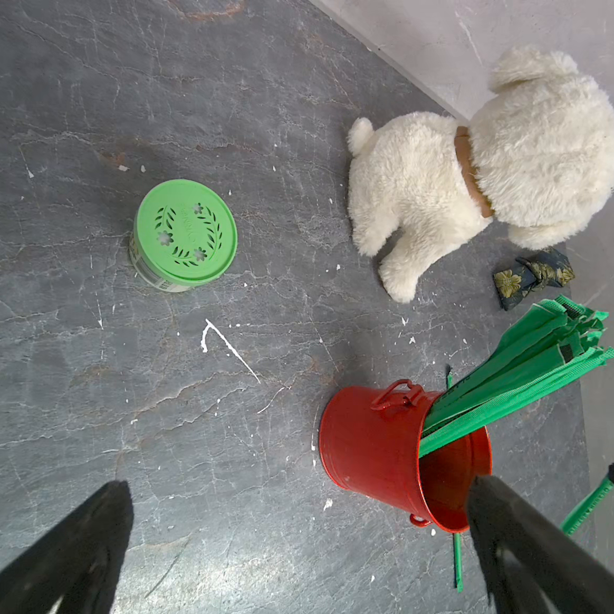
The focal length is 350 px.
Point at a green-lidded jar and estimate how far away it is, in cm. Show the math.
Pixel: (184, 238)
Edge pixels: (135, 225), (235, 249)
Size in the image = sqrt((235 - 135)^2 + (249 - 225)^2) = 103 px
Real size: about 6.6 cm
Distance from the camera = focal length * real size / size in the image = 350 * 6.6 / 103 = 22.4 cm
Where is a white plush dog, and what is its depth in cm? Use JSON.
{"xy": [546, 135], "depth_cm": 27.0}
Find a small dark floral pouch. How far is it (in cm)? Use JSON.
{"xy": [539, 271], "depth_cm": 57.2}
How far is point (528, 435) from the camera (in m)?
0.551
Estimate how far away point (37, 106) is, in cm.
24.1
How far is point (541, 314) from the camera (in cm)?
19.6
